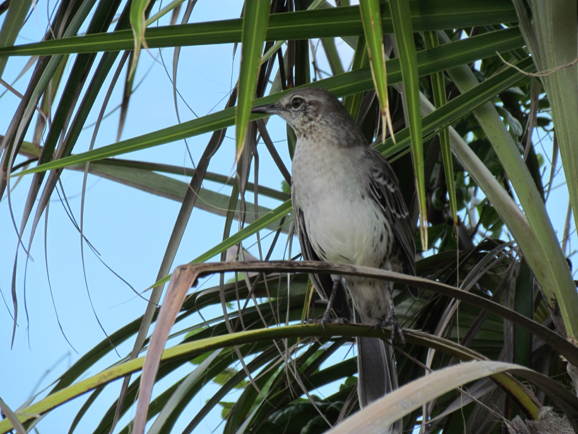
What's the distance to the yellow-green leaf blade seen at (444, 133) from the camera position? Around 48.6 cm.
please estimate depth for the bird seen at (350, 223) Around 59.0 cm.
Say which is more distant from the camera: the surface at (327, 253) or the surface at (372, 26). The surface at (327, 253).
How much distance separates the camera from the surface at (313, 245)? Around 61.3 cm.
